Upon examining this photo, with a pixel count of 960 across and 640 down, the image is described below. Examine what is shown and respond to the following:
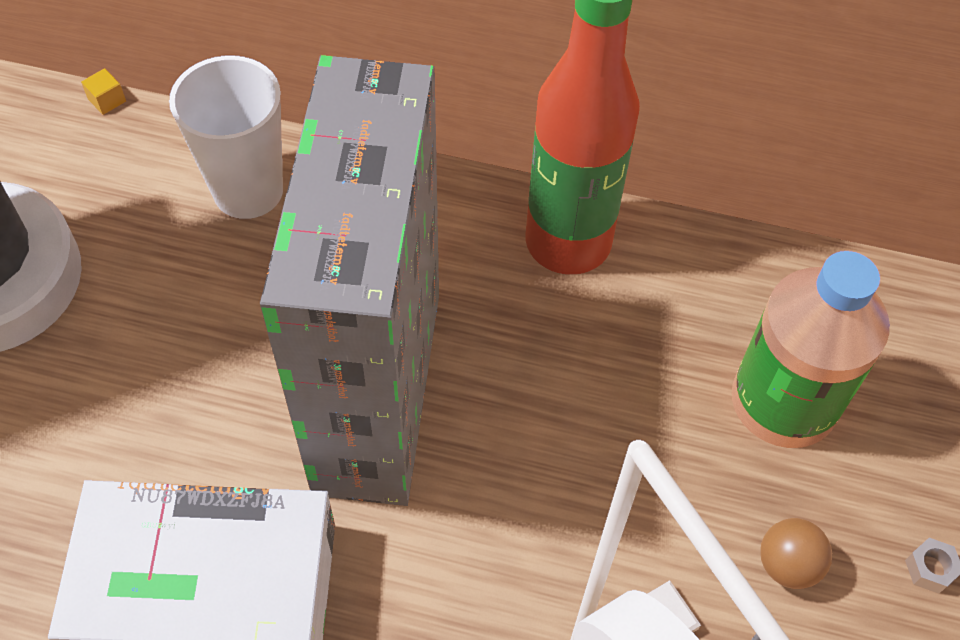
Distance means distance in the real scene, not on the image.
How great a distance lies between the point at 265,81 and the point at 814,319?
0.376 m

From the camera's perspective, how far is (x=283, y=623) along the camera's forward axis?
611 mm

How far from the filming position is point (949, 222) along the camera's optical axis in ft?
3.576

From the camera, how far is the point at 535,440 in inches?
28.61

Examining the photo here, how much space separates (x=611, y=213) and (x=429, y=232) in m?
0.143

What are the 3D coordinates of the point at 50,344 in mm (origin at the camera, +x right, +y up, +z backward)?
(-277, -16, -755)

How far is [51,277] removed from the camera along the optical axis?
2.432 feet

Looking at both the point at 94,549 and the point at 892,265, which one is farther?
the point at 892,265

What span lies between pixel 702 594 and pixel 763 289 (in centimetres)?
21.9

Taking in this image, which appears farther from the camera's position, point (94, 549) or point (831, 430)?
point (831, 430)

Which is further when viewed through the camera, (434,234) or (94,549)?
(434,234)

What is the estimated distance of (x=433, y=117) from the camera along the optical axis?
2.015 feet

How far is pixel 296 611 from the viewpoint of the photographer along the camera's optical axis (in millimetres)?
615

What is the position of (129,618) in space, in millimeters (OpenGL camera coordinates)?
(-183, -156, -611)

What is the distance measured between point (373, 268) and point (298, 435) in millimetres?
144

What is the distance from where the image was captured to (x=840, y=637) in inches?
26.24

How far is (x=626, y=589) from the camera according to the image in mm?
679
